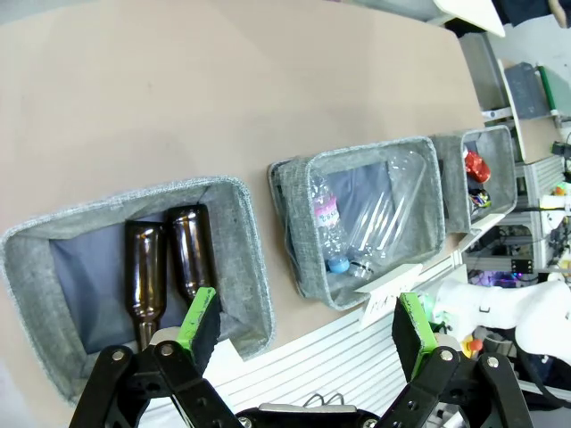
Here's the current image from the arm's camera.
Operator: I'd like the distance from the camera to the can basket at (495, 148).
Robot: Around 73.6 centimeters.
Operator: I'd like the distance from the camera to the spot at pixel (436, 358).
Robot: Around 8.9 centimeters.
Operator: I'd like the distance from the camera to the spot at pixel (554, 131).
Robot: Around 166.5 centimeters.
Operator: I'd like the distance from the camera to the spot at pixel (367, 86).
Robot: Around 59.0 centimeters.
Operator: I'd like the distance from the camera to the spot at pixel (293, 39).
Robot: Around 51.4 centimeters.
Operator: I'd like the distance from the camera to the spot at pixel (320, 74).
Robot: Around 54.0 centimeters.
